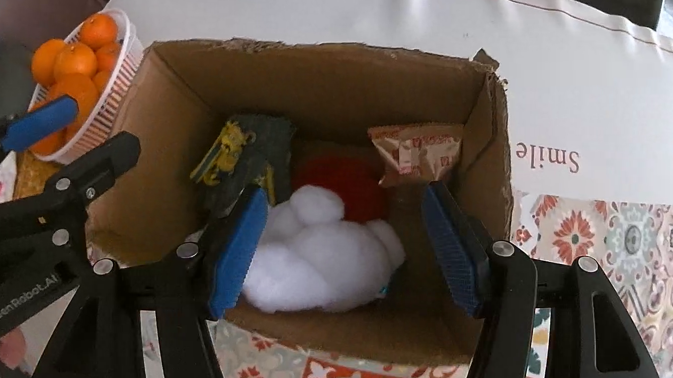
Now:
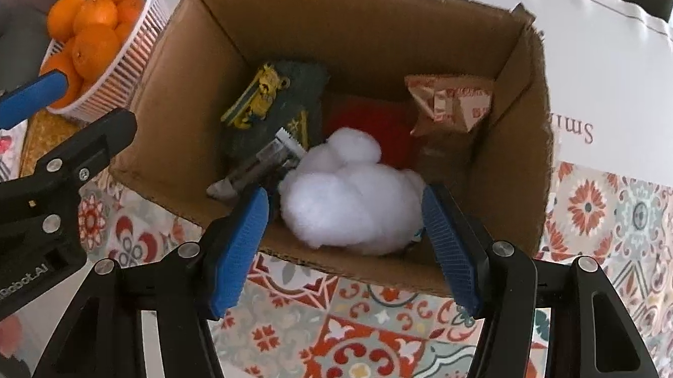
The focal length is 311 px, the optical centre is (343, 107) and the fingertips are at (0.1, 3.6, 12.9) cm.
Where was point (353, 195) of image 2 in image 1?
[307, 261]
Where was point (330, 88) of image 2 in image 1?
[299, 137]
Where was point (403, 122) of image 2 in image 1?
[370, 173]
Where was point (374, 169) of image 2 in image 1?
[335, 229]
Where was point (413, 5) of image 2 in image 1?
[364, 62]
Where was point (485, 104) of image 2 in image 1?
[454, 151]
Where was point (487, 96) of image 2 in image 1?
[456, 142]
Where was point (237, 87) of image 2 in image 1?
[206, 143]
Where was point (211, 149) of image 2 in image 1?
[182, 205]
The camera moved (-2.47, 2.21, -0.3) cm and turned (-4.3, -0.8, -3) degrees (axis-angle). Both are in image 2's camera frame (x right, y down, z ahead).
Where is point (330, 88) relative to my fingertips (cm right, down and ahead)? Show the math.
In image 1: (299, 137)
Lens distortion: small
Corrected for the turn = (299, 137) rotated by (4.3, 0.8, 3) degrees = (303, 111)
Parallax in x = 303 − 330 = -27 px
Pixels from centre = 303 − 343 = -40 px
Depth = (focal length × move right − pixels from centre × move ahead) ÷ parallax = (311 × (-2.47) − (-40) × (-0.3)) ÷ (-27) = (-768.17 − 12) ÷ (-27) = -780.17 ÷ (-27) = 28.9 cm
Right of the camera = (x − centre x) × depth ÷ focal length = (330 − 343) × 28.9 ÷ 311 = -1.2 cm
Down from the camera = (y − centre y) × depth ÷ focal length = (88 − 107) × 28.9 ÷ 311 = -1.8 cm
From the fingertips = (right, down, depth) − fingertips = (-1.2, -1.8, 28.9) − (0.1, 3.6, 12.9) = (-1.3, -5.4, 16.0) cm
If I closed now, would that point be between the fingertips? no
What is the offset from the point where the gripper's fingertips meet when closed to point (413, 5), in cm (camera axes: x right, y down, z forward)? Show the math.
In image 1: (364, 62)
Lens distortion: too large to triangulate
Estimated depth ≈ 16.9 cm
Right of the camera ≈ 4.1 cm
Down from the camera ≈ -5.9 cm
From the fingertips = (right, down, depth) − fingertips = (4.1, -5.9, 16.9) − (0.1, 3.6, 12.9) = (4.0, -9.5, 4.0) cm
If I closed now, would that point be between the fingertips? no
